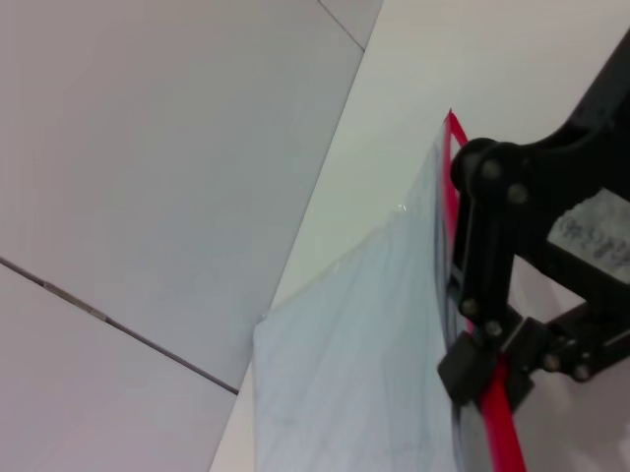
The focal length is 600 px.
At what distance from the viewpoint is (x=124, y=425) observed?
1.298ft

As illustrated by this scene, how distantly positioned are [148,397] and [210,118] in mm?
218

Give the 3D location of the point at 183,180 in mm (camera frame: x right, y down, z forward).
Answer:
(-94, -44, 452)

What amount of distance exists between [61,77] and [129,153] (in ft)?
0.211

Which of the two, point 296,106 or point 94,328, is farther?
point 296,106

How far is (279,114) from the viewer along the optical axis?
539mm

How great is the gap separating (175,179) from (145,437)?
183 millimetres

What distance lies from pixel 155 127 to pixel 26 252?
13.1cm

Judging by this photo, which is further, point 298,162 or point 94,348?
point 298,162

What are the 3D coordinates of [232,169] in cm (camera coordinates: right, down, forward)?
(-6.2, -5.7, 49.1)

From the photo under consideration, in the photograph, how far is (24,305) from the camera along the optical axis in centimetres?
35.8

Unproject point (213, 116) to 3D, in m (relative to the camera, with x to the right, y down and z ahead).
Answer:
(-0.076, -0.098, 0.482)

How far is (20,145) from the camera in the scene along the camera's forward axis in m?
0.366

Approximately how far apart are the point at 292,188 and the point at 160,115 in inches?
5.80

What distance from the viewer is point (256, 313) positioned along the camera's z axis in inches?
19.40

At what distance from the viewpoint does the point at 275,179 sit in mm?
531

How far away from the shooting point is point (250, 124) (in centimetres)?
51.1

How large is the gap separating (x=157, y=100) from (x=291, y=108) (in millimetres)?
145

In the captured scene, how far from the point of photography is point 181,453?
0.423m

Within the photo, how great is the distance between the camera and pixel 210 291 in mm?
458
